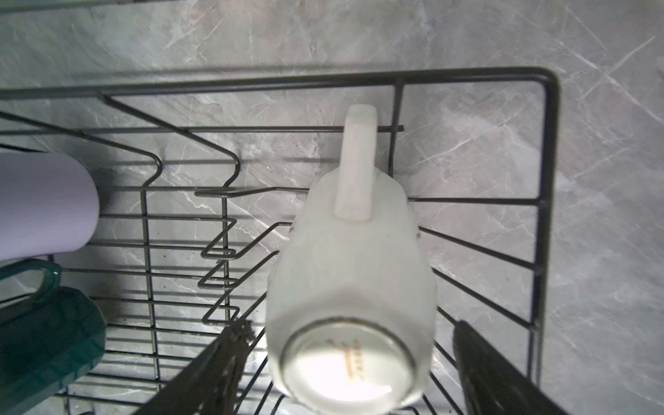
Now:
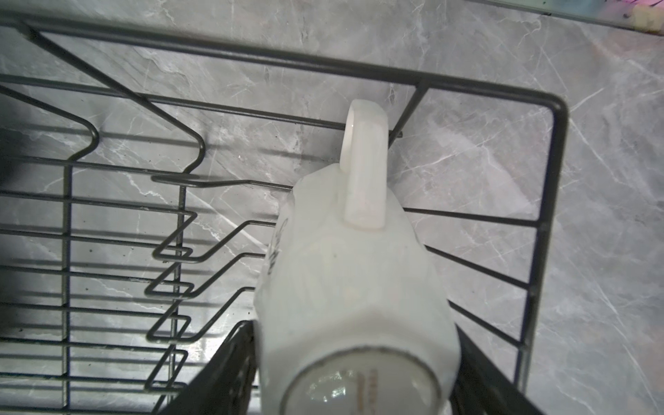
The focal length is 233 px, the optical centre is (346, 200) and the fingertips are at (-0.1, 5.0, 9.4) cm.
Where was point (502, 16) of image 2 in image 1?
out of view
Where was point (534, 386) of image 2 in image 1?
[593, 382]
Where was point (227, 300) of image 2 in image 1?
[264, 292]
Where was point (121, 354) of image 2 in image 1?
[192, 339]
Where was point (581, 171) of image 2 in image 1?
[633, 136]
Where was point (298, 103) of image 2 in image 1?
[314, 112]
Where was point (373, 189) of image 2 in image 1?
[359, 186]
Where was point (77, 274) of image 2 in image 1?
[157, 274]
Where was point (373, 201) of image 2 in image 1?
[359, 196]
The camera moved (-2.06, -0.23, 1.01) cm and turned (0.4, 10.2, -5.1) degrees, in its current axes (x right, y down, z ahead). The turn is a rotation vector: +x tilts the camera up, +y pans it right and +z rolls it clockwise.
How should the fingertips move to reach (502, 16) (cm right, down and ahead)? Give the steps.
In image 1: out of view, so can't triangulate
Depth ~ 20.3 cm
Right of the camera ~ 13.5 cm
Down from the camera ~ -15.1 cm
From the fingertips = (right, down, depth) - fingertips = (13.5, -15.1, 20.3) - (-0.1, 5.0, 9.4) = (13.6, -20.1, 10.9) cm
Between the fingers? no
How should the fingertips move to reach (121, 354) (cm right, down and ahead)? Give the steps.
In image 1: (192, 339)
Lens distortion: small
With the camera's turn undone = (192, 339) rotated by (-0.4, -10.2, 5.1) degrees = (108, 345)
Shift in x = 108 - 121 = -13 px
Pixels from centre = 108 - 346 = -238 px
Depth = (focal length * move right - pixels from centre * move ahead) / shift = (233 * (-2.06) - (-238) * 1.01) / (-13) = (-479.98 - (-240.38)) / (-13) = -239.6 / (-13) = 18.4 cm
Right of the camera ~ -17.9 cm
Down from the camera ~ 11.4 cm
From the fingertips = (right, down, depth) - fingertips = (-17.9, 11.4, 18.4) - (-0.1, 5.0, 9.4) = (-17.8, 6.4, 9.0) cm
Between the fingers? no
